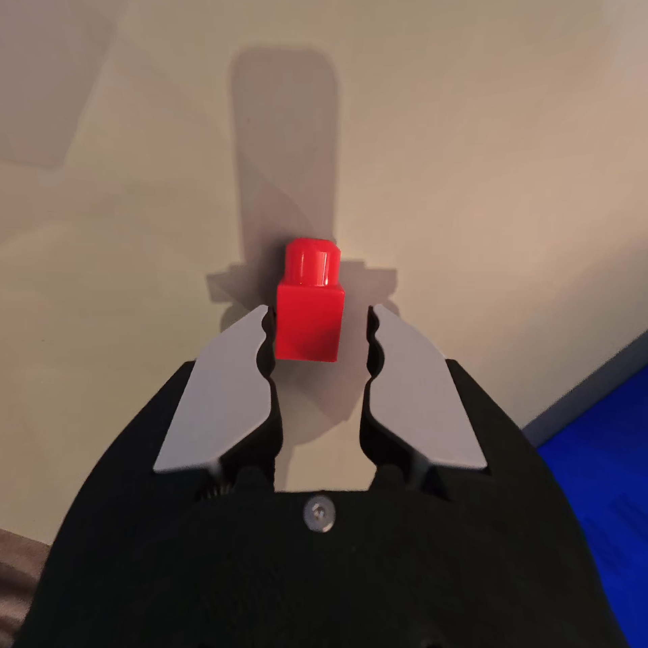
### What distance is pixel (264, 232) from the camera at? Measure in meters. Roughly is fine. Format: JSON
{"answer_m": 0.14}

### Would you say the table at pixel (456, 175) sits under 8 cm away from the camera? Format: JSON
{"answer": false}

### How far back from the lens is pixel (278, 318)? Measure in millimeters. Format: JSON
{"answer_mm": 128}

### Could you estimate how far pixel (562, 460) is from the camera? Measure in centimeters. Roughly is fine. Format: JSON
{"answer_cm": 19}

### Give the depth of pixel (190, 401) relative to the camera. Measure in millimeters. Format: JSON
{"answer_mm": 78}

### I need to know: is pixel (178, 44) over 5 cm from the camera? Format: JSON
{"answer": true}

